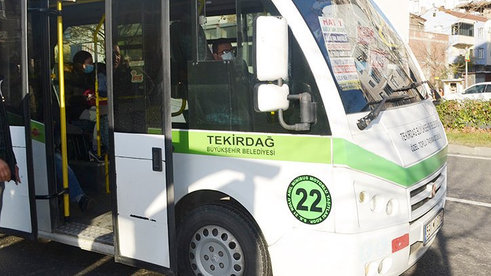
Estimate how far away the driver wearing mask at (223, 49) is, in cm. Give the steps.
Opposite edges: (212, 50), (234, 50)
Physical size ≈ 17.7 cm
Apparent size = 234 − 212 = 22 px
Focal length ≈ 510 px
Distance from the camera = focal length × physical size / apparent size = 510 × 17.7 / 22 = 410.3 cm
